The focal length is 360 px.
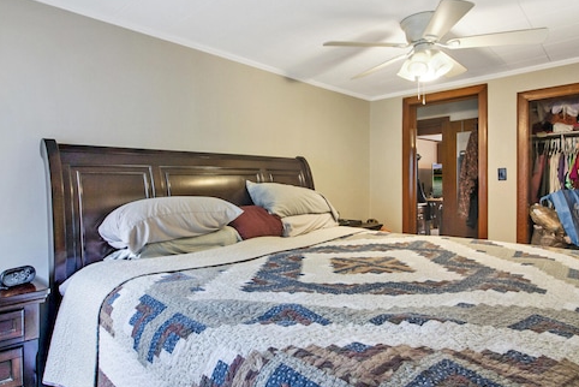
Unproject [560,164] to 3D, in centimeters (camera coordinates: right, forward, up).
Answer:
(277, 358, 30)

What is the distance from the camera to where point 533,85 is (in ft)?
11.0

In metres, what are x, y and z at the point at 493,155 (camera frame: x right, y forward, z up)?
(2.09, 3.60, 0.39)

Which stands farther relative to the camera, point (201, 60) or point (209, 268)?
point (201, 60)

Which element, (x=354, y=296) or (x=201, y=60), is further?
(x=201, y=60)

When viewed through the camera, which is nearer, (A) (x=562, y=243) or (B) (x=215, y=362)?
(B) (x=215, y=362)

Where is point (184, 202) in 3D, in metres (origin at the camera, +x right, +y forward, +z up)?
(-0.62, 2.12, -0.05)

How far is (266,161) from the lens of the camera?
3.21m

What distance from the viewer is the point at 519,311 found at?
1.05 m

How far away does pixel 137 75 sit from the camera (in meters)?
2.47

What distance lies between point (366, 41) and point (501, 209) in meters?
2.21

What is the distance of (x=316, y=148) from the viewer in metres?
3.83

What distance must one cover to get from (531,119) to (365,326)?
376 centimetres

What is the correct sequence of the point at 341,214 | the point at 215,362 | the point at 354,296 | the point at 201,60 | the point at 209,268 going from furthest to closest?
the point at 341,214 → the point at 201,60 → the point at 209,268 → the point at 354,296 → the point at 215,362

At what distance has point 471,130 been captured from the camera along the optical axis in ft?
16.6

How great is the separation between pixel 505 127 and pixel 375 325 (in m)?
3.36

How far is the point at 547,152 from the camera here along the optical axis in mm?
3779

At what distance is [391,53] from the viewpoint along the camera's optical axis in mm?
2931

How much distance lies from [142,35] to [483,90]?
3257mm

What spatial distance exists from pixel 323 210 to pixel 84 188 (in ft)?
5.68

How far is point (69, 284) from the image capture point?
1794 mm

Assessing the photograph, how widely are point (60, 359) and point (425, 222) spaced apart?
18.1 ft

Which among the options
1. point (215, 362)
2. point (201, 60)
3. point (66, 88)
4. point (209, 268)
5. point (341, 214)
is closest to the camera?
point (215, 362)
